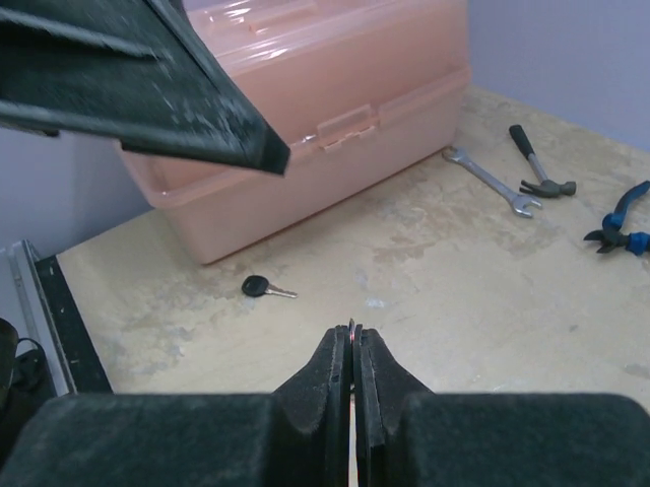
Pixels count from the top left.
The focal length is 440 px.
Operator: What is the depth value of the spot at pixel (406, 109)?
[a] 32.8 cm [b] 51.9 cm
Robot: [b]
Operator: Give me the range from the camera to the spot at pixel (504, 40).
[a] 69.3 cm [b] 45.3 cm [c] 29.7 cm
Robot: [a]
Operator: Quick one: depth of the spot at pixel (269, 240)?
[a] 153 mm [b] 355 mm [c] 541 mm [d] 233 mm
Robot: [c]
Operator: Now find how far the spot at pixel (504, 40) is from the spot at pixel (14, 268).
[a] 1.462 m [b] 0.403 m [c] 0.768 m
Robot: [c]
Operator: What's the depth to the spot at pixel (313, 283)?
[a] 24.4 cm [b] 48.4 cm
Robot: [b]
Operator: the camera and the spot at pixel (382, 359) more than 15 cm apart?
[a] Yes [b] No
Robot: [b]
